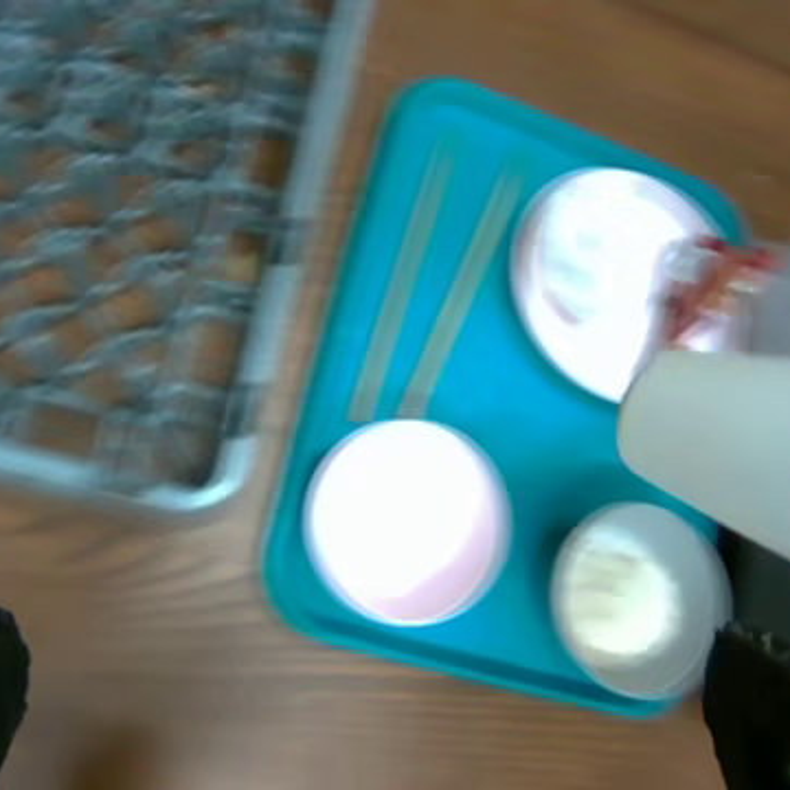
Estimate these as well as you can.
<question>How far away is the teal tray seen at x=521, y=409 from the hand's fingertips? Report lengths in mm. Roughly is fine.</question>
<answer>About 424 millimetres</answer>
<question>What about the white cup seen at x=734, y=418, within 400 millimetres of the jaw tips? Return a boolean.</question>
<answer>True</answer>
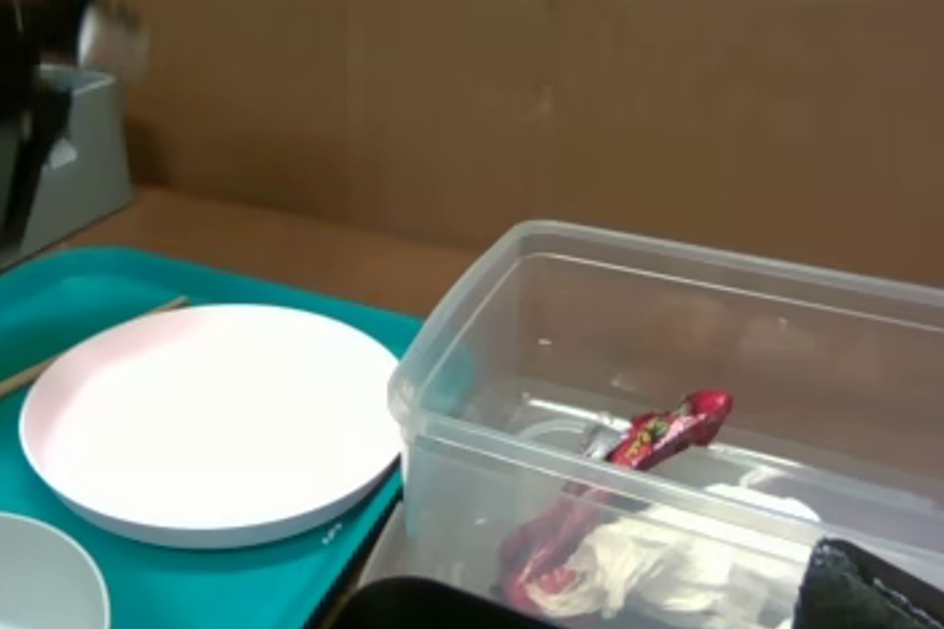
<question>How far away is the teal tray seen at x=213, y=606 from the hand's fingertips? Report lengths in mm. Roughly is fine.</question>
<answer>About 259 millimetres</answer>
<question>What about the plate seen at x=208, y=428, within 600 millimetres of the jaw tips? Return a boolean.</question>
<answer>True</answer>
